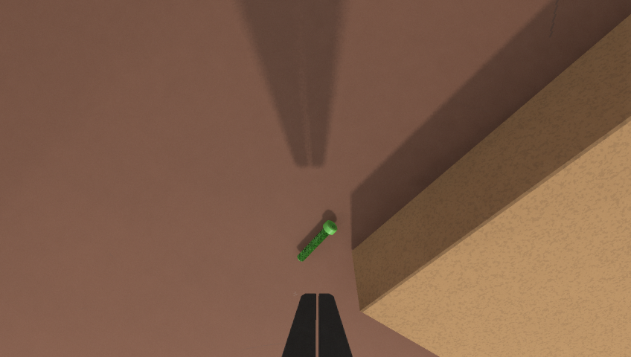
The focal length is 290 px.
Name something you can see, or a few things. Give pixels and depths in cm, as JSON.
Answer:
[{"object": "bolt", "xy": [318, 239], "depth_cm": 16.2}]

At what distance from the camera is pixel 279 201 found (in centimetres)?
15.7

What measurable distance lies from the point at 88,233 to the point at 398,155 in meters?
0.183

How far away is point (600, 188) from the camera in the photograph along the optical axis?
0.102 metres

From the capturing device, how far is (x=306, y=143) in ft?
0.460

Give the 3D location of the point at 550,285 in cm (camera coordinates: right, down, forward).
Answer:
(10.4, 4.7, 12.6)

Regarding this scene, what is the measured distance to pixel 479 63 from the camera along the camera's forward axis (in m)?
0.122

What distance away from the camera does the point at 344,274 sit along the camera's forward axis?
18.3cm

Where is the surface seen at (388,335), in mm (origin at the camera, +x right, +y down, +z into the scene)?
(54, 117, 214)

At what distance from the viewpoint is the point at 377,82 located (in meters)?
0.126

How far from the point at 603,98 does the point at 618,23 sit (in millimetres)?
41

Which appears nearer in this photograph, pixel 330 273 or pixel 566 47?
pixel 566 47

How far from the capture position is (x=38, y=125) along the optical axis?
0.450ft

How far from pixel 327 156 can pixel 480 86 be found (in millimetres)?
75

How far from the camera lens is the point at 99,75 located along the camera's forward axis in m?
0.126

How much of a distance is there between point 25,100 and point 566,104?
23.2 centimetres

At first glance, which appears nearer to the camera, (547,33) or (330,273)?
(547,33)

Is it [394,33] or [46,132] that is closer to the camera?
[394,33]
